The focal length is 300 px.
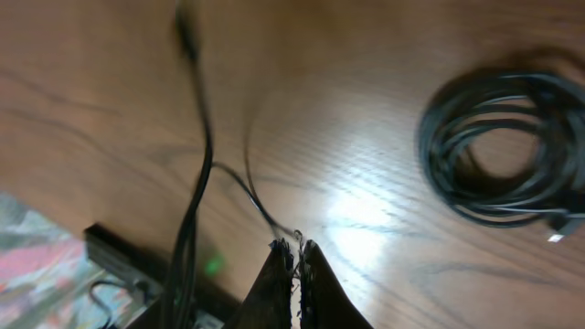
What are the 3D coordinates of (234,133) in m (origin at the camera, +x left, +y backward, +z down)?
(0.055, -0.294, -0.029)

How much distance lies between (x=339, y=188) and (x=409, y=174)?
0.199 ft

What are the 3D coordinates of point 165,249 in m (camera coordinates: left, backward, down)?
(0.171, -0.409, 0.120)

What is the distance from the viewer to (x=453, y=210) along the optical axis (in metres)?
0.217

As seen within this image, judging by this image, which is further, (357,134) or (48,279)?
(48,279)

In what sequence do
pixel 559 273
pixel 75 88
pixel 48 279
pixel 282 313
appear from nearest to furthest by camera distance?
pixel 282 313, pixel 559 273, pixel 75 88, pixel 48 279

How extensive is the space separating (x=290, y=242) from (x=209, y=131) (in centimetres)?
14.2

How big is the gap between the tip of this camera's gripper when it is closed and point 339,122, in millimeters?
170

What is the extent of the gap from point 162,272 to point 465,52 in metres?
0.429

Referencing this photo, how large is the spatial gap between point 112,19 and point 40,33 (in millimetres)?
142

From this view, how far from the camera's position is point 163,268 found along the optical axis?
0.420 m

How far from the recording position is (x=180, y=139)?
328mm

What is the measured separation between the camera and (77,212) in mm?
486

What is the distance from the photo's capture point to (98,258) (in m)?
0.457

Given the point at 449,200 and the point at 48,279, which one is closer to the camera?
the point at 449,200

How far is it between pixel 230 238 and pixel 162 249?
0.437 ft

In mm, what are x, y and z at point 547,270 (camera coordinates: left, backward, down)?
(-186, -212, 78)

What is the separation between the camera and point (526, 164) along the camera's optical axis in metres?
0.197

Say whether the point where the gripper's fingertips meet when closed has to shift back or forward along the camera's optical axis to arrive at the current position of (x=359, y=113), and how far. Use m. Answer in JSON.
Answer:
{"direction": "forward", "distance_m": 0.140}

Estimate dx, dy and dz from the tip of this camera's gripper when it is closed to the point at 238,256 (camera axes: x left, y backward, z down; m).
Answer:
(0.060, -0.254, 0.075)

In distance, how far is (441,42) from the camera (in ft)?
0.644

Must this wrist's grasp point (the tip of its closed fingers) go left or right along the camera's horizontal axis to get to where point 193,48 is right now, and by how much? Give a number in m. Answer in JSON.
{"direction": "left", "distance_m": 0.092}

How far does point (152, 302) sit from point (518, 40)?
0.475 metres

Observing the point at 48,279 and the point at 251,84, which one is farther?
the point at 48,279

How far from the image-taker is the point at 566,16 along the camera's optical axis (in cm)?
16.7

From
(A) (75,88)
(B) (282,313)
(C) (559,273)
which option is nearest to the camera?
(B) (282,313)

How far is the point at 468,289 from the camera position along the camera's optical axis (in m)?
0.241
